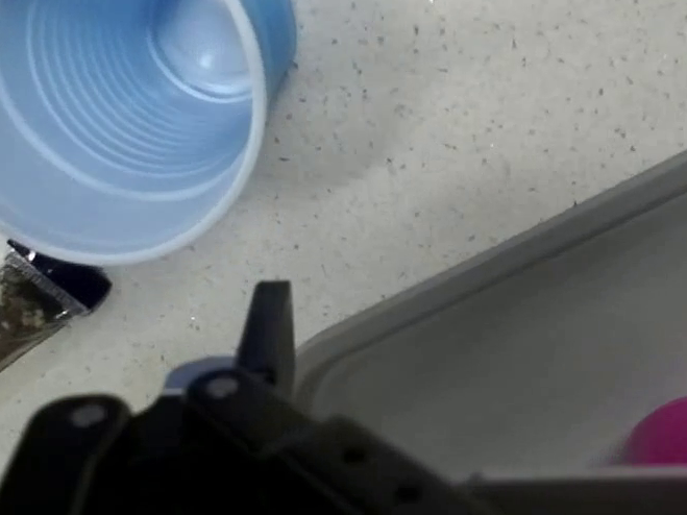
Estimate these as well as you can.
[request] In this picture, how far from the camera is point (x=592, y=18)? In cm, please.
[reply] 26.9 centimetres.
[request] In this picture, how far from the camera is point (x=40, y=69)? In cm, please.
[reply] 22.7 centimetres.
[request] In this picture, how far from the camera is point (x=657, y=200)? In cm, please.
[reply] 28.7 centimetres.
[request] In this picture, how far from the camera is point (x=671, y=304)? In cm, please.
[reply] 30.8 centimetres.
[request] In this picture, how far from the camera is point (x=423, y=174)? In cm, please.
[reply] 30.1 centimetres.
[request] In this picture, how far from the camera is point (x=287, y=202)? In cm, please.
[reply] 31.4 centimetres.
